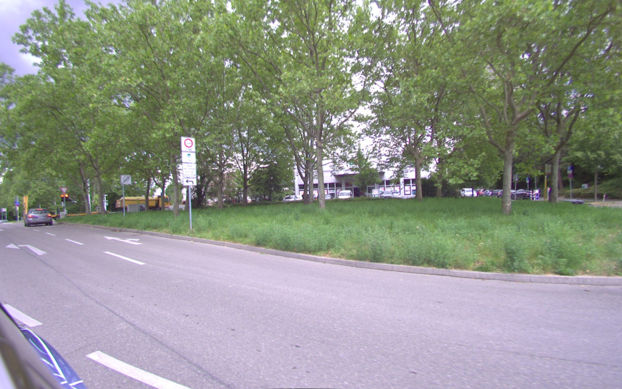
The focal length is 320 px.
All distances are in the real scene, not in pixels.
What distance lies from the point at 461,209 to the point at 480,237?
28.4 feet

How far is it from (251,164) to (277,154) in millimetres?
8431

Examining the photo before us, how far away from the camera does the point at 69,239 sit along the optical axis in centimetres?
1379

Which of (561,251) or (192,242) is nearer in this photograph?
(561,251)

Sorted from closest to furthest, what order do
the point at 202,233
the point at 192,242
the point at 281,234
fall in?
the point at 281,234, the point at 192,242, the point at 202,233

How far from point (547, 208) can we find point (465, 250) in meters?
14.0

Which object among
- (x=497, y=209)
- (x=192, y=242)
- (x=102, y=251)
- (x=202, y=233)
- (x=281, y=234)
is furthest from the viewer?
(x=497, y=209)

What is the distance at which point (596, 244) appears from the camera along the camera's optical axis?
21.5ft

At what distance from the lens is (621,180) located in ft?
117

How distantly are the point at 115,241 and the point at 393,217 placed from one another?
10880 mm

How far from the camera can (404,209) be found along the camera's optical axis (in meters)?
15.8

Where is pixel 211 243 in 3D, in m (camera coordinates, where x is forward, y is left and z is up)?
(10.77, 3.17, -1.61)

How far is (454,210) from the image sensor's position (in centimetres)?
1544

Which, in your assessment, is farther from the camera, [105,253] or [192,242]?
[192,242]

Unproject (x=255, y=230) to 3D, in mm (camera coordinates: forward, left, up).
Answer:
(10987, 1740, -1229)

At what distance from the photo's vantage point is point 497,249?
6884 millimetres

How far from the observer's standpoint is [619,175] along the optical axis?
3970 centimetres

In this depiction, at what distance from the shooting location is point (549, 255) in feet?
21.0

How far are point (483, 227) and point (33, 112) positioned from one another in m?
25.9

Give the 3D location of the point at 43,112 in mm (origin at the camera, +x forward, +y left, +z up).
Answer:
(22047, 17932, 5331)

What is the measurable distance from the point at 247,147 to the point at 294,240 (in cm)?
3712

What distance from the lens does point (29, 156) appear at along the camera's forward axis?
1051 inches

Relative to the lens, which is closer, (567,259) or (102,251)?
(567,259)
